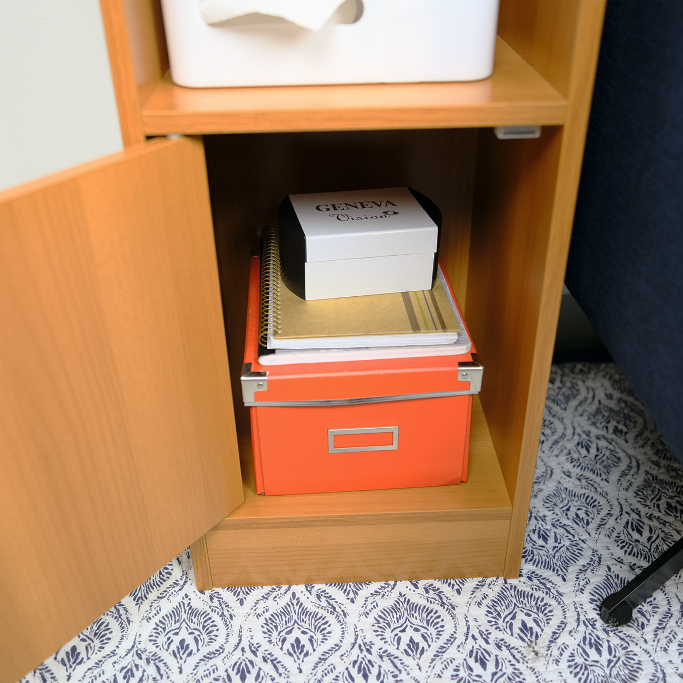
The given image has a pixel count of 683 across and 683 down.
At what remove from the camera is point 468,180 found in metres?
0.87

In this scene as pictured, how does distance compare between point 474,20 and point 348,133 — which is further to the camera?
point 348,133

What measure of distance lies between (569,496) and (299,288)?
47 centimetres

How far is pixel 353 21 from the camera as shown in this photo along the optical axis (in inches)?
23.1

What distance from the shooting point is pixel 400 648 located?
68 cm

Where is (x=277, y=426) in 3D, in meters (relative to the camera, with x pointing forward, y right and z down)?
(0.69, -0.07, 0.09)

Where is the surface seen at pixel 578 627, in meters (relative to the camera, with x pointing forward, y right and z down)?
(0.69, 0.26, 0.32)

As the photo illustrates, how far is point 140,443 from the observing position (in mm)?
554

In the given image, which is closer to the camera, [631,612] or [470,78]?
[470,78]

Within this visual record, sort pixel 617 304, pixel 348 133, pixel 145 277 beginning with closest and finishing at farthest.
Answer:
pixel 145 277, pixel 617 304, pixel 348 133

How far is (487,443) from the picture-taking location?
82 cm

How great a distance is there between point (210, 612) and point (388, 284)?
432 millimetres

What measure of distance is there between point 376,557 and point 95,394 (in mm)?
400

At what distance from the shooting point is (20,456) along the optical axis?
462 mm

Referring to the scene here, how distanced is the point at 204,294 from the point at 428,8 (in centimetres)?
32

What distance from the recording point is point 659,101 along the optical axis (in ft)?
1.74

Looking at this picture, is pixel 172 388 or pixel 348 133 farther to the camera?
pixel 348 133

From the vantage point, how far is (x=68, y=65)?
0.89 m

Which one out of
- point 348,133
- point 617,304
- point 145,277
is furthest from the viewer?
point 348,133

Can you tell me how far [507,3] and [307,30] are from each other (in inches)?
10.7

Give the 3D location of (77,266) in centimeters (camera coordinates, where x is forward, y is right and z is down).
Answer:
(45, -19, -5)

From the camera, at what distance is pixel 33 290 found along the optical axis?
17.0 inches

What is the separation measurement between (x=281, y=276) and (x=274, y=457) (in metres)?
0.22
